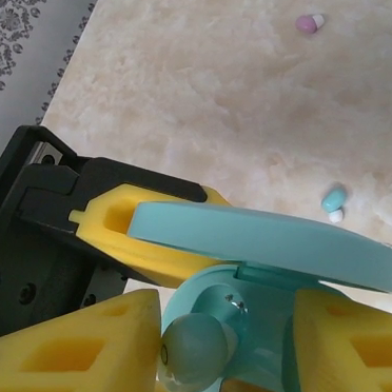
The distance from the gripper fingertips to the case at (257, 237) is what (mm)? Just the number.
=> 28
